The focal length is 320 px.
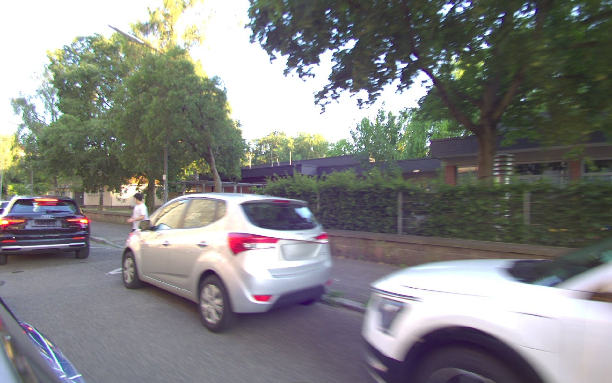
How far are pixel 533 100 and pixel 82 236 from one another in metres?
10.7

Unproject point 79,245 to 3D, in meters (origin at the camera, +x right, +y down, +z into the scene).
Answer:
(-5.22, 1.25, 7.48)

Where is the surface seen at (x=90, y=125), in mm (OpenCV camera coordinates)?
(-12895, -3831, 19482)

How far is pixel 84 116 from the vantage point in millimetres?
21545

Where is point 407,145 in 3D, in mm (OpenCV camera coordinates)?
(13491, -5566, 40450)

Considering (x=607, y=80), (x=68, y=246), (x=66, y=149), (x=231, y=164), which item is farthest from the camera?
(x=66, y=149)

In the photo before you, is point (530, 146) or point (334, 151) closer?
point (530, 146)

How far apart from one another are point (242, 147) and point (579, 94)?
1255 centimetres

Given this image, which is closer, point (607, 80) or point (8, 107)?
point (607, 80)

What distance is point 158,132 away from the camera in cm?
1257

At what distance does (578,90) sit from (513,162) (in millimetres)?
1952

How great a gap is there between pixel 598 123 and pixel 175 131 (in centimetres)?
1187

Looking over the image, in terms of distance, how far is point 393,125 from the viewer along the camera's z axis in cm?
4680

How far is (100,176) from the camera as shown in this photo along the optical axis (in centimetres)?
2655

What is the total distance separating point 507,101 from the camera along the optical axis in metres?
6.80

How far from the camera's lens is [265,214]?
369 centimetres

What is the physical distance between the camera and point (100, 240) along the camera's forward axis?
11.6 metres

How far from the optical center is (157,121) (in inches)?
483

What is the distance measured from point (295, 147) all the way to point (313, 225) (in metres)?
68.4

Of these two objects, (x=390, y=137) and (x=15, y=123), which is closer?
(x=15, y=123)

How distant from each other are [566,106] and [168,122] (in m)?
12.2

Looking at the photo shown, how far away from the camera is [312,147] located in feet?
227

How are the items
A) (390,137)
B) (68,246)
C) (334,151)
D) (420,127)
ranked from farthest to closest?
1. (334,151)
2. (390,137)
3. (420,127)
4. (68,246)
